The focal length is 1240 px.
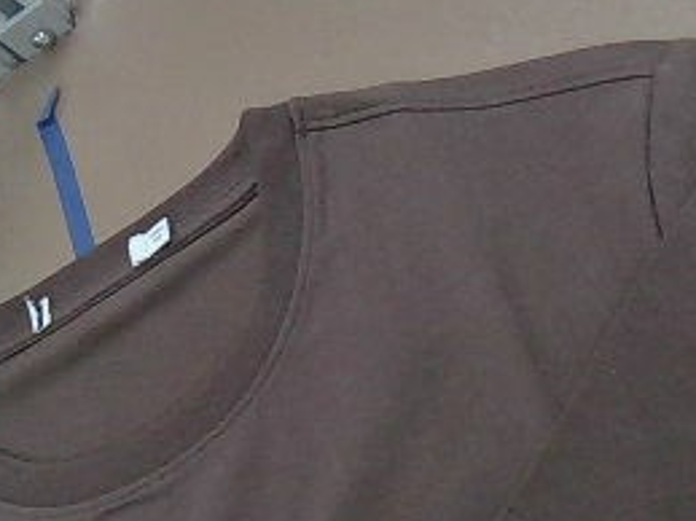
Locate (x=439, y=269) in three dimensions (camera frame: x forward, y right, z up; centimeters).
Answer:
(41.5, 3.0, -0.3)

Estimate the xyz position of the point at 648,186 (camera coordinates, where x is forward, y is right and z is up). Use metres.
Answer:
(0.394, 0.093, 0.022)

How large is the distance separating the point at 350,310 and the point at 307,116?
3.15 inches

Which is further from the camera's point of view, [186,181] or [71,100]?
[71,100]

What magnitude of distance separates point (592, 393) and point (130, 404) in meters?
0.172

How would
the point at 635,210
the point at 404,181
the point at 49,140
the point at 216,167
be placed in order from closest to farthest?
the point at 635,210 → the point at 404,181 → the point at 216,167 → the point at 49,140

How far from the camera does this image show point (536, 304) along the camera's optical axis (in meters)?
0.396

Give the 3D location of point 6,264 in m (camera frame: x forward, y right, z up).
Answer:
(0.504, -0.140, -0.001)

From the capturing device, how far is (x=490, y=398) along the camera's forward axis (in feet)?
1.281

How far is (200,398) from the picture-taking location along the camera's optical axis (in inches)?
17.28

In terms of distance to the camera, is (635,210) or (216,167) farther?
(216,167)

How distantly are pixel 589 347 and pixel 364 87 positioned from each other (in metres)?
0.133

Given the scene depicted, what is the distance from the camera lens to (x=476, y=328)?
401 millimetres

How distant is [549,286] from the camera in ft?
1.300

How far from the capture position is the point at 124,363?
18.08 inches

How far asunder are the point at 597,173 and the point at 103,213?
196 millimetres

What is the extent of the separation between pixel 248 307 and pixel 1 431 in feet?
0.380

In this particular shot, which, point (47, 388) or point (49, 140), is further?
point (49, 140)

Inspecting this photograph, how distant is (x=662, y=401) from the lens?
0.365 meters

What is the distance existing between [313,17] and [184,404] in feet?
0.504

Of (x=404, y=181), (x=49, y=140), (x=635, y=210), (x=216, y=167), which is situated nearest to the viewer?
(x=635, y=210)

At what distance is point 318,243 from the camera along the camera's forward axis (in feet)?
1.442

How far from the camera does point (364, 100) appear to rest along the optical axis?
453mm
